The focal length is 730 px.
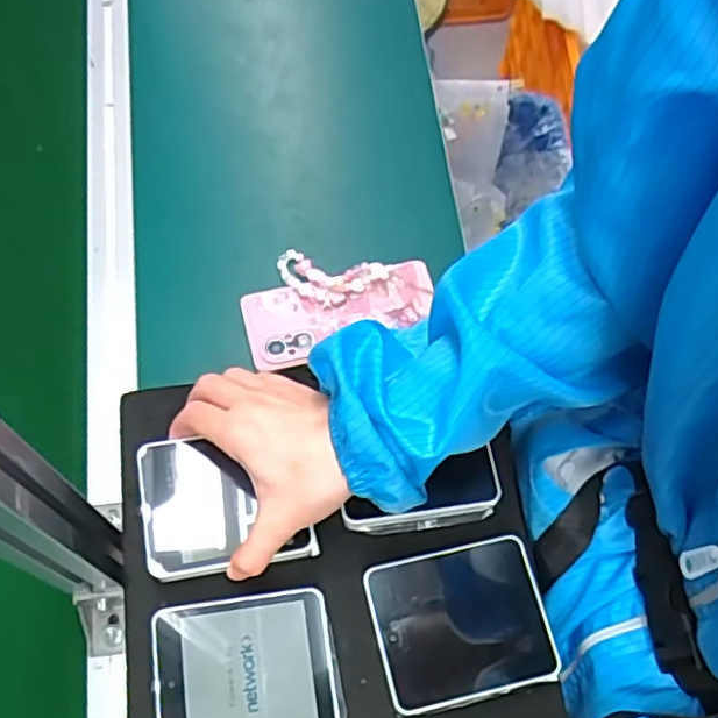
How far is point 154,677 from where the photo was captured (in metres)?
0.380

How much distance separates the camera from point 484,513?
447 millimetres

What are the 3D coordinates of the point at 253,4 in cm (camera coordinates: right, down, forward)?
(-11.2, -37.0, 86.3)

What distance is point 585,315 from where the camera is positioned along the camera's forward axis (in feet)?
1.198

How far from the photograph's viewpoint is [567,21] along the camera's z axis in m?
1.367

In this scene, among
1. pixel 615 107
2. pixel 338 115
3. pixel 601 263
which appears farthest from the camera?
pixel 338 115

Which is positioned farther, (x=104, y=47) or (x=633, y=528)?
(x=104, y=47)

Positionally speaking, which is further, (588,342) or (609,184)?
(588,342)

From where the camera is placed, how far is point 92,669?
512 millimetres

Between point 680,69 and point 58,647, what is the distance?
53.7cm

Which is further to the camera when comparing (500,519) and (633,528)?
(500,519)

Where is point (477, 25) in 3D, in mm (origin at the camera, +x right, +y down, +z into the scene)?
(301, -815, 2007)

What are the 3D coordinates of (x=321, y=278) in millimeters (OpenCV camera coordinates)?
(-32, -65, 656)

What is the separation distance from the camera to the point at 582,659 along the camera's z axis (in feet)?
1.349

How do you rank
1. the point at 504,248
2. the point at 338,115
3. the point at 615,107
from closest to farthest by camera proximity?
the point at 615,107
the point at 504,248
the point at 338,115

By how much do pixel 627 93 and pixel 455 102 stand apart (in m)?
0.777

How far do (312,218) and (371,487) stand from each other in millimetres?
402

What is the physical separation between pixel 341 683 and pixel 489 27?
189.7cm

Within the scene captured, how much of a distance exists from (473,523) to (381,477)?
0.105 m

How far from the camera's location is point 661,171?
298mm

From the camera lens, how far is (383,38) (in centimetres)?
87.7

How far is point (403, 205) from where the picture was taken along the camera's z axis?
0.769 m
